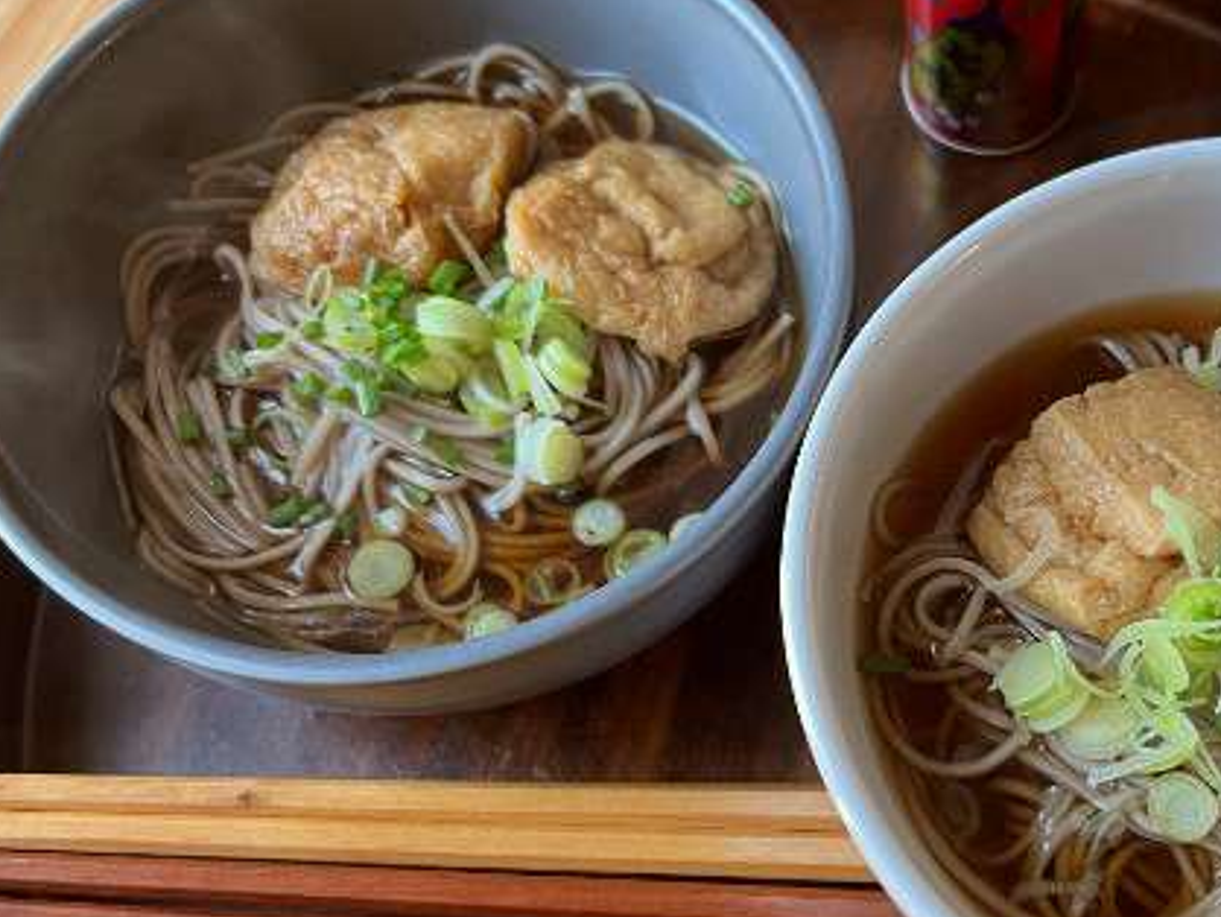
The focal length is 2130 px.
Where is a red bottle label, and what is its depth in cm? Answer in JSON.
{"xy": [988, 56], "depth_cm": 46.3}
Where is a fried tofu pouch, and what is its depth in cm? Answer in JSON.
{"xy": [1117, 486], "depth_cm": 40.5}
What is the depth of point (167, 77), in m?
0.493
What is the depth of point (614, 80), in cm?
52.4
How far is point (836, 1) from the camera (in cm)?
51.3
